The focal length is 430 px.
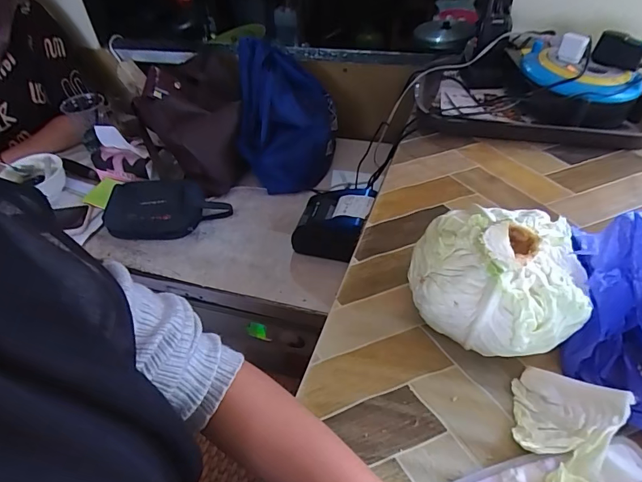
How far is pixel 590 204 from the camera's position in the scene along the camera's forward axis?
580 millimetres

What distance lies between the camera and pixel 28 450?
16.8 centimetres

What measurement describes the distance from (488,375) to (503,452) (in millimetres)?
71

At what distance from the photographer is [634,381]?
384mm

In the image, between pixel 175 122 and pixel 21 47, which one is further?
pixel 21 47

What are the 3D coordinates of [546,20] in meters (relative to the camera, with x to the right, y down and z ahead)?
(0.420, -0.411, 0.792)

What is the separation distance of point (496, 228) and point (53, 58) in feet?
3.44

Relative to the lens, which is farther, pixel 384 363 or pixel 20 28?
pixel 20 28

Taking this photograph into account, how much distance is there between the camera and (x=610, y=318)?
39.6cm

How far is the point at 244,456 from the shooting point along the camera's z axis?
0.32 m

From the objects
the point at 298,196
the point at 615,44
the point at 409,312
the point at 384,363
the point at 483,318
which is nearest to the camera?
the point at 483,318

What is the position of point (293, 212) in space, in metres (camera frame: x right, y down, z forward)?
(-0.056, -0.056, 0.851)

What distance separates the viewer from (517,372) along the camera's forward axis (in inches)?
15.88

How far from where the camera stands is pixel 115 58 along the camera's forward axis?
1.05 meters

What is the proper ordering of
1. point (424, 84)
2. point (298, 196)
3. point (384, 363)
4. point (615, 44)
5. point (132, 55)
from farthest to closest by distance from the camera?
point (132, 55) > point (298, 196) > point (424, 84) > point (615, 44) > point (384, 363)

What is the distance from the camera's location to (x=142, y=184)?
87.7 centimetres

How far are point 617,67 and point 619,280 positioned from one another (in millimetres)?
437

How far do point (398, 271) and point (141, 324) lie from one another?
30.5 centimetres

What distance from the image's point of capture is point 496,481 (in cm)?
33.2

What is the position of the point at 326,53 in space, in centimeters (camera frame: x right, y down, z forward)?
(1.1, -42.4, 96.3)

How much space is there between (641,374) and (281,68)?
2.547 feet

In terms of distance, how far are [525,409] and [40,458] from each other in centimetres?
36.3

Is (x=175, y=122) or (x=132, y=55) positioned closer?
(x=175, y=122)
